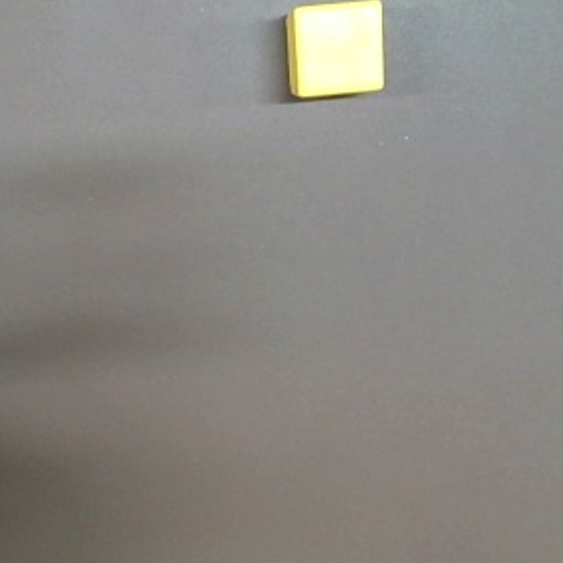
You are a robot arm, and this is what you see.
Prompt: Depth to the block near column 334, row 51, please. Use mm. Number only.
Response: 455

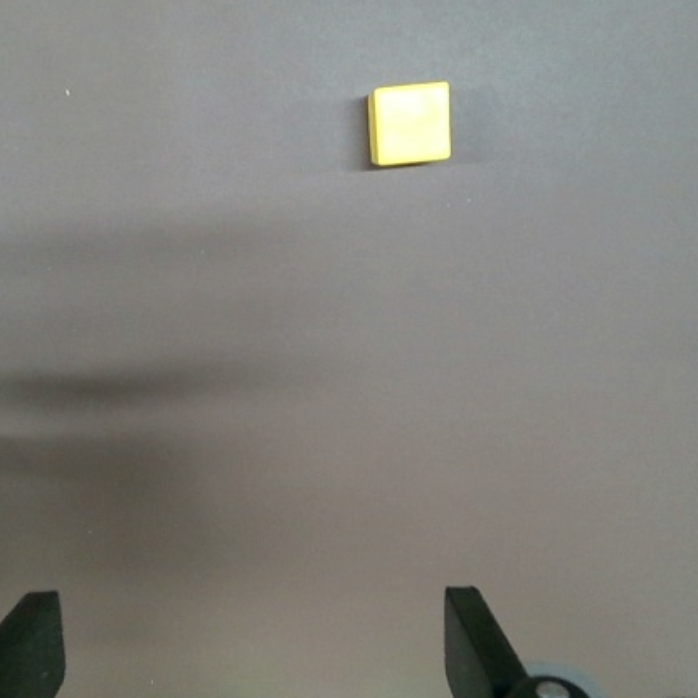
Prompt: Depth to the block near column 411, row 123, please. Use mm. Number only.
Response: 447

